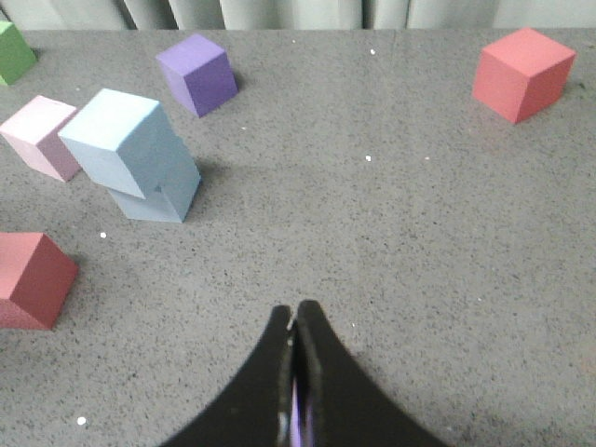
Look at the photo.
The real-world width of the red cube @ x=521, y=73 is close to 4 inches.
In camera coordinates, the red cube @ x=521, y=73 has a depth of 17 inches.
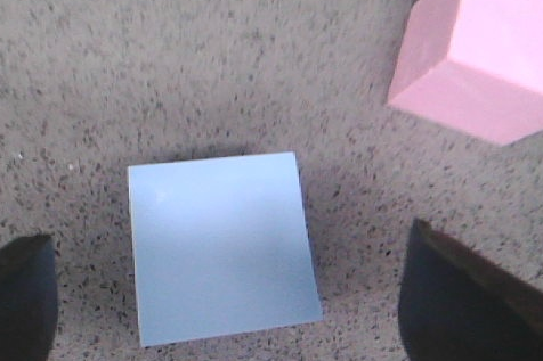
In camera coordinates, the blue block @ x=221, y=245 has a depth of 8 inches.
